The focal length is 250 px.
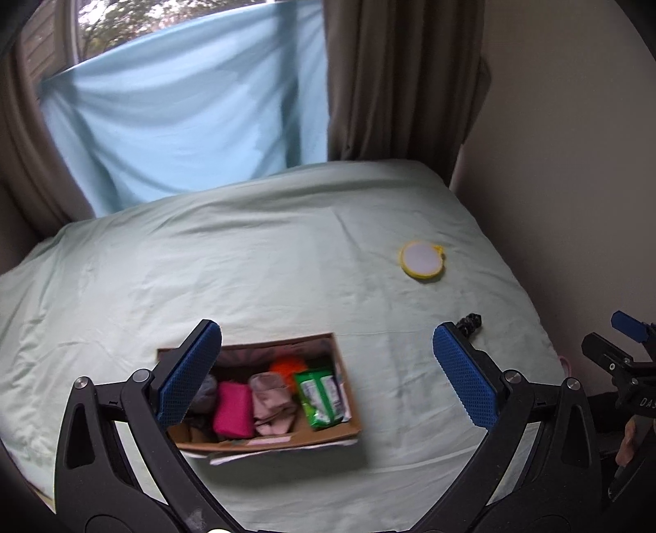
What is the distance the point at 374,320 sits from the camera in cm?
51.8

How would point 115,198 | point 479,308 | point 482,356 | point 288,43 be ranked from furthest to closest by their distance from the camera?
point 115,198 → point 288,43 → point 479,308 → point 482,356

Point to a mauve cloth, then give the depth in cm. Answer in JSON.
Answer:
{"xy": [270, 403], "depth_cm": 35.9}

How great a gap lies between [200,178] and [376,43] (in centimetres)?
83.8

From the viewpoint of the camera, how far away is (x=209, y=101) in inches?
28.40

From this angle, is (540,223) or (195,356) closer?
(195,356)

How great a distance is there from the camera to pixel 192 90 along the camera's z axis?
66.8 centimetres

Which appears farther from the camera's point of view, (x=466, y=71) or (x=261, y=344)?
(x=466, y=71)

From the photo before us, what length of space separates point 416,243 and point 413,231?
0.208 feet

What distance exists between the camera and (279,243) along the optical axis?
0.648 meters

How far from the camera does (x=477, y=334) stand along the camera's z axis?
492 millimetres

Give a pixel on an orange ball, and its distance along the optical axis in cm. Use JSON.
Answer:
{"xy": [286, 364], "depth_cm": 40.1}

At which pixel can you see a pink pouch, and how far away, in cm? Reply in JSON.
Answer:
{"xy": [233, 410], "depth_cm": 34.1}

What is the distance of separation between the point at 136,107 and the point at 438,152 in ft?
3.983

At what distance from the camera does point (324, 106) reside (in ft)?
2.743

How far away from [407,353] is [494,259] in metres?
0.436

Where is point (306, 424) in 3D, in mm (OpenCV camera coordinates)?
(-40, 294, 367)

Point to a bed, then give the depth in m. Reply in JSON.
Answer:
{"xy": [267, 262], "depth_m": 0.605}

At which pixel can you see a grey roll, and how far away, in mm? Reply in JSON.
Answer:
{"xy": [206, 391], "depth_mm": 331}

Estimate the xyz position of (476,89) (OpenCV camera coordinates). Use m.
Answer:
(0.530, -0.599, 0.641)

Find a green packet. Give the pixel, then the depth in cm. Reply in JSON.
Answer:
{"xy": [322, 395], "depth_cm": 36.4}

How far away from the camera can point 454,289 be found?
578 millimetres

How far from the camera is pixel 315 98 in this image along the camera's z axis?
82.2 centimetres
